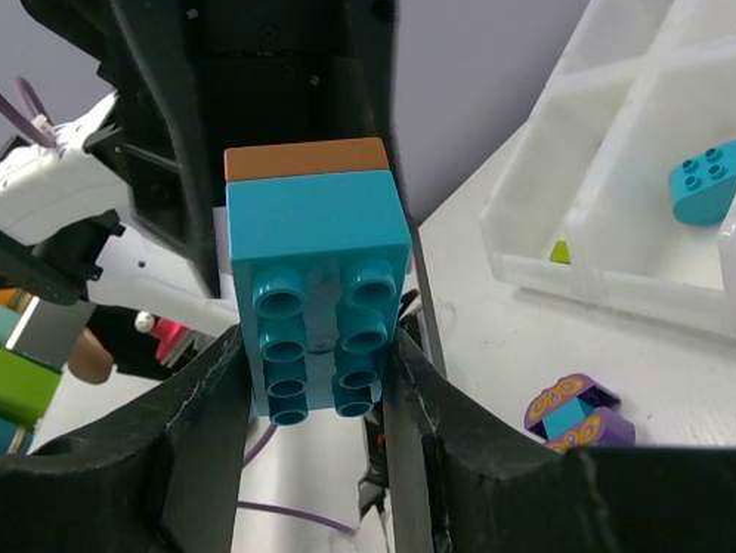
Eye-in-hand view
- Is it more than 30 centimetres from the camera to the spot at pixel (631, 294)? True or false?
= true
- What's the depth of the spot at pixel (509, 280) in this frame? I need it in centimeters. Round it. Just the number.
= 54
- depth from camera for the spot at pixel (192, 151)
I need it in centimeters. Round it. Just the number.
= 14
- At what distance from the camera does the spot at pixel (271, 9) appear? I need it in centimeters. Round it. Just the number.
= 18
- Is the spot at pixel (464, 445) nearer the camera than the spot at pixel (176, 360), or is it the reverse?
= spot at pixel (464, 445)
